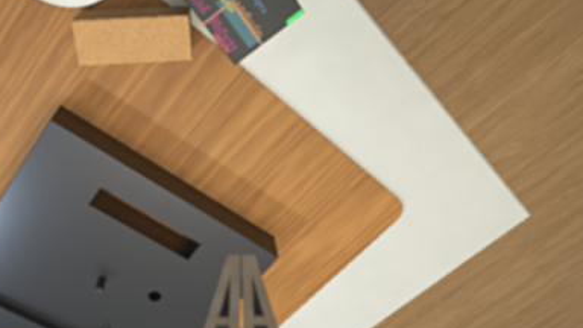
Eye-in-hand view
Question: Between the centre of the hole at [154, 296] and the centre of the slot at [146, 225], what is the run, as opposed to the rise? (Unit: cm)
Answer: Approx. 6.9 cm

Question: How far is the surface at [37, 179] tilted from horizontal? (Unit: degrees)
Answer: Approx. 0°

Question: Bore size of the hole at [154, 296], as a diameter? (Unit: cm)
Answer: Approx. 1.1 cm

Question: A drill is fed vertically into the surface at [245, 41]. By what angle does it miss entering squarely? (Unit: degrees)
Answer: Approx. 0°

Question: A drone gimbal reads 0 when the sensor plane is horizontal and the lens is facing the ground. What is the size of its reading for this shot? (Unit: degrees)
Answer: Approx. 26°

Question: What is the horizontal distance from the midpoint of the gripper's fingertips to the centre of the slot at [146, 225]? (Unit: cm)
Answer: Approx. 13.2 cm

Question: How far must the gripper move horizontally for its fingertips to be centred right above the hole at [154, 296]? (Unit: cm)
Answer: Approx. 19.5 cm

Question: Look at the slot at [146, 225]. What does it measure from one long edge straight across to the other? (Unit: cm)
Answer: Approx. 1.9 cm

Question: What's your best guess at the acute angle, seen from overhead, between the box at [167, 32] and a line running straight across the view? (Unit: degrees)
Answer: Approx. 0°

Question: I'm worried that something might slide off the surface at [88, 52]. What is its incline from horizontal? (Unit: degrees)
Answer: Approx. 0°

